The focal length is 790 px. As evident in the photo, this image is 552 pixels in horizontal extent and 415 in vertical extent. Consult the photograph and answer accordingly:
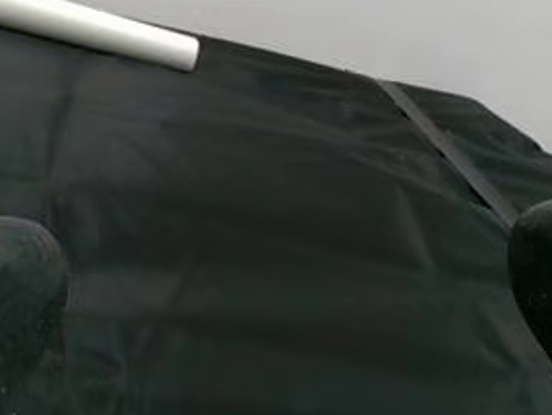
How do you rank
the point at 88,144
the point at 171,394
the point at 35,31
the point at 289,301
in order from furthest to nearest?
1. the point at 35,31
2. the point at 88,144
3. the point at 289,301
4. the point at 171,394

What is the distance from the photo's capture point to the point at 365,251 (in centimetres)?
37.6

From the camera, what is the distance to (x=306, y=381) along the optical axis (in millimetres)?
268

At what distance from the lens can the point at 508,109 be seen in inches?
27.30

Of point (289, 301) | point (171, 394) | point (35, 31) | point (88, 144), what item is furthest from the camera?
point (35, 31)

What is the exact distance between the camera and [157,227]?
331 millimetres

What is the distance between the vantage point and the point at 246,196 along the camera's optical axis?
38.9 cm

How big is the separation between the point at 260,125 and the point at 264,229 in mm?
148

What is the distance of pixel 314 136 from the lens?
1.672 ft

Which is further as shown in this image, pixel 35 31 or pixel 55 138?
pixel 35 31

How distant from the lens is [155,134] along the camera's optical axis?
42.9cm

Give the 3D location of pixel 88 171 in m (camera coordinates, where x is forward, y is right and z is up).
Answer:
(0.358, -0.087, 0.017)

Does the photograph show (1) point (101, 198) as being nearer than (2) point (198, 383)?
No

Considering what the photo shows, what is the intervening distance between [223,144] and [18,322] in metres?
0.365

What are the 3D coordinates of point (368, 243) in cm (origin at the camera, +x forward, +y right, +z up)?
(38.4, 4.4, -1.7)

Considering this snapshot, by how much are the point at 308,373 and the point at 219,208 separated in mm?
117

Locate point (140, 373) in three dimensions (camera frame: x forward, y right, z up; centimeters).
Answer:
(24.2, -4.2, -5.0)

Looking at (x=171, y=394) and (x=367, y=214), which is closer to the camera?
(x=171, y=394)

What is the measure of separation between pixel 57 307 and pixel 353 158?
40.3 centimetres

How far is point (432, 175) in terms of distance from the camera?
513 mm

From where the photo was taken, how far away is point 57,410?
0.217m

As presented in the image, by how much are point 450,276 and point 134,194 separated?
0.153 meters

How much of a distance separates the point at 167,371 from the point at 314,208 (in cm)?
17.1
